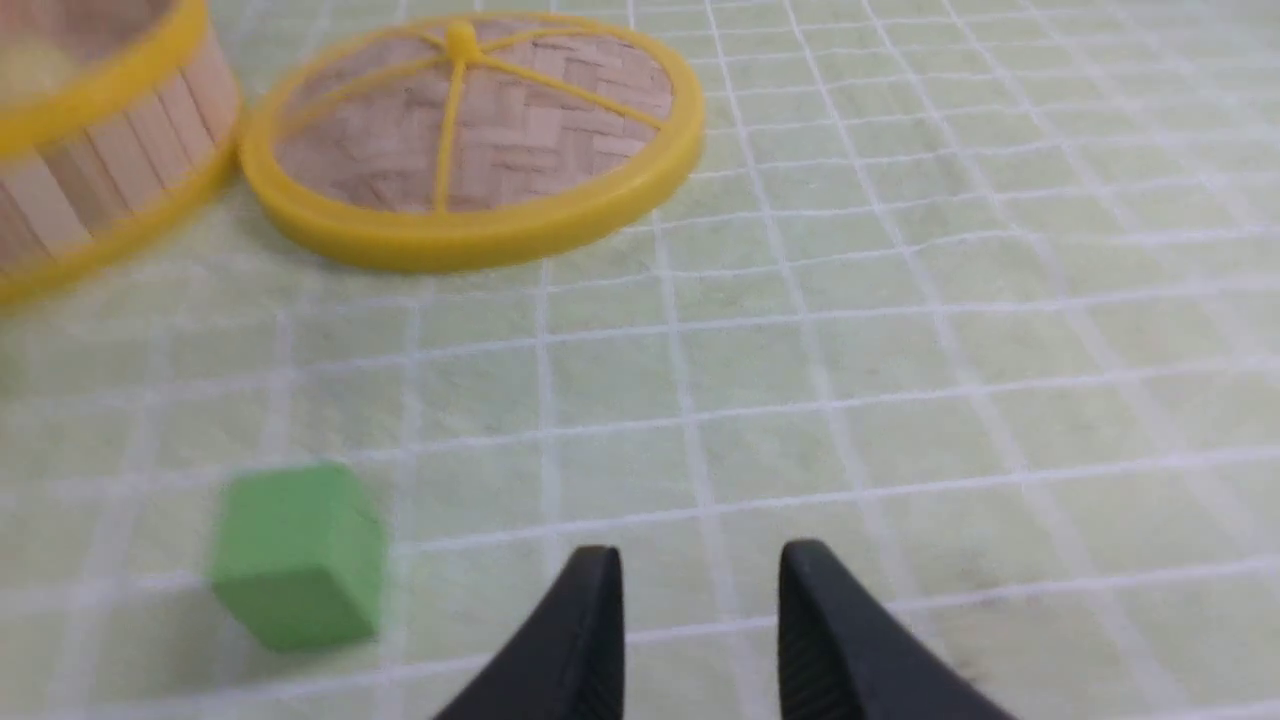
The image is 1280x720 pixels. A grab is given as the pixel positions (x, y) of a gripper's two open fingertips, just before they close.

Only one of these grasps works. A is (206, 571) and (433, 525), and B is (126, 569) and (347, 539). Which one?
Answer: A

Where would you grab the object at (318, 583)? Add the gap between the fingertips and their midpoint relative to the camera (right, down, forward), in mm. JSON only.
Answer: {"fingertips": [[192, 592], [442, 536]], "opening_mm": 75, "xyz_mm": [-101, 56, 271]}

